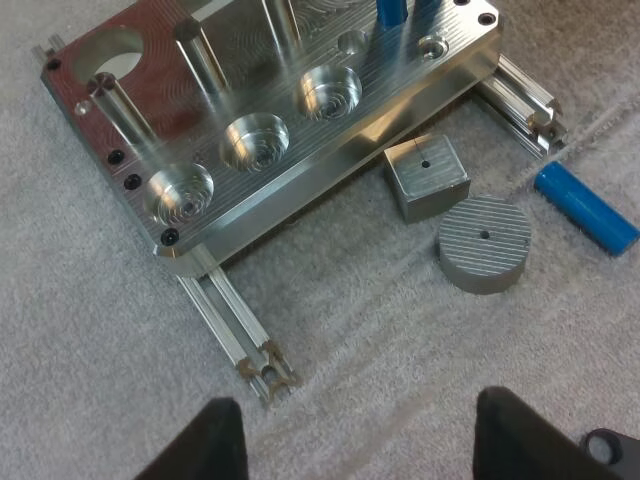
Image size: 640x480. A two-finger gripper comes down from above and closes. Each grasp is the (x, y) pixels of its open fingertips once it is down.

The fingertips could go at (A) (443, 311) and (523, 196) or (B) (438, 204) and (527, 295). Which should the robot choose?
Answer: A

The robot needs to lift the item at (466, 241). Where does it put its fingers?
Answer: [[420, 242], [545, 259]]

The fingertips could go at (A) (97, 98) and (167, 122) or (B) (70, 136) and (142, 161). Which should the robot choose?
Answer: A

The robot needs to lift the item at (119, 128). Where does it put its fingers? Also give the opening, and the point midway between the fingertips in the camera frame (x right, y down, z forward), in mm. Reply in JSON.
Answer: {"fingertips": [[98, 137], [154, 99]], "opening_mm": 39, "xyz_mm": [-119, -76, 354]}

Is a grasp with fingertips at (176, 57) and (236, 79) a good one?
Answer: Yes

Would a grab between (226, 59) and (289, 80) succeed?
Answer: No

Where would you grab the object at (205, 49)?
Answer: [[175, 82], [235, 54]]

